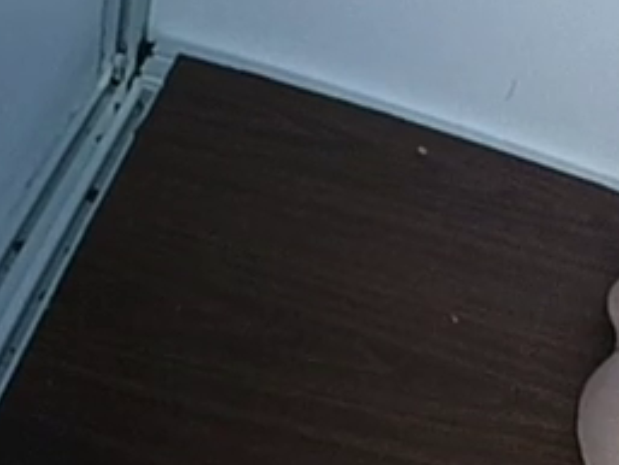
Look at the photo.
Operator: Which is further off, the point at (x=598, y=174) or the point at (x=521, y=449)?
Robot: the point at (x=598, y=174)
Operator: Which is further off, the point at (x=196, y=198) or the point at (x=567, y=198)?
Robot: the point at (x=567, y=198)
Operator: How far from the camera would you say the point at (x=615, y=112) is, in metres?
Robot: 0.630 m
